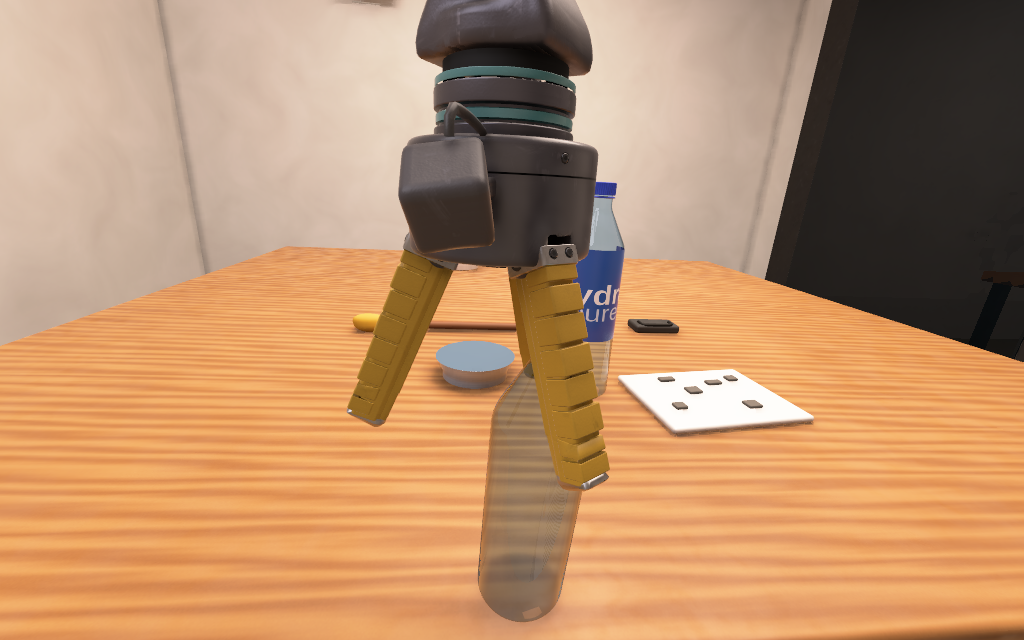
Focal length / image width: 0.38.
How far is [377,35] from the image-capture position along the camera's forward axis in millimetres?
2376

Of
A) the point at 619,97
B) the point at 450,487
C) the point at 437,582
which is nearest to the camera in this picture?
the point at 437,582

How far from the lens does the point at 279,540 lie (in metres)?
0.34

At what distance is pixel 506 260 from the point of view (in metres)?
0.17

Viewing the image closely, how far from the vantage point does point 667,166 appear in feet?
9.11

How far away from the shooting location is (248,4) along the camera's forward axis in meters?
2.27

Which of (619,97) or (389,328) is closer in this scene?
(389,328)

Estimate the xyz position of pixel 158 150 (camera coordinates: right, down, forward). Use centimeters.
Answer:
(-191.1, -91.6, 225.0)

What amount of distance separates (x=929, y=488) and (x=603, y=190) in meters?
0.49

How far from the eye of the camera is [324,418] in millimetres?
521

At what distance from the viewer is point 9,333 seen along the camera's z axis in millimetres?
1526

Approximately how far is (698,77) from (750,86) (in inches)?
14.22

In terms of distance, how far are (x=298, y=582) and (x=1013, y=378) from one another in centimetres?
117.9

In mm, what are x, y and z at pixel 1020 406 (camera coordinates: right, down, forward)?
(803, 137, 657)

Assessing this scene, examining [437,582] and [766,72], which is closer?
[437,582]

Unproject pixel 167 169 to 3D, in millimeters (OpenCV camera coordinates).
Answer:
(-1921, -839, 2321)

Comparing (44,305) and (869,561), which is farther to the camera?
(44,305)

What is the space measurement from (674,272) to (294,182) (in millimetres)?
2284

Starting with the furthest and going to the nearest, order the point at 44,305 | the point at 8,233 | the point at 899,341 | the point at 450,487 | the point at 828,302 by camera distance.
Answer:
the point at 44,305, the point at 8,233, the point at 828,302, the point at 899,341, the point at 450,487

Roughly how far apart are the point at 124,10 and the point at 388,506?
9.578ft

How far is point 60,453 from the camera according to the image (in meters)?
0.43

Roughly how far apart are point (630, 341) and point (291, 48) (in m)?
2.64

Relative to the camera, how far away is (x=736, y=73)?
104.04 inches
